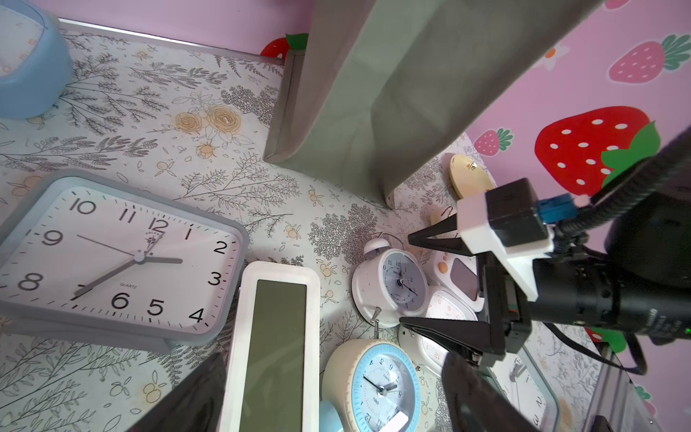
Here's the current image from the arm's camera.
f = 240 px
Trimming a strip off just one side edge, which side, left or right, would you crop to cut out the white twin-bell clock at pixel (393, 285) but keep the white digital clock at pixel (272, 348)?
right
With two side-by-side cameras at this spot, which would have the bigger pixel offset between views: the white digital clock at pixel (272, 348) or the white twin-bell clock at pixel (393, 285)?
the white digital clock
If the camera were focused on the white twin-bell clock at pixel (393, 285), would switching to the white digital clock at pixel (272, 348) mean focusing nearer?
yes
If a divider were set up midway between the white digital clock at pixel (272, 348) and the blue-faced cream clock at pixel (376, 386), which compartment would the white digital clock at pixel (272, 348) end up in, from the camera's view: right or left?
left
If the camera image were mistakenly flipped horizontally, would the white twin-bell clock at pixel (393, 285) appear to the left or right of the gripper?
left
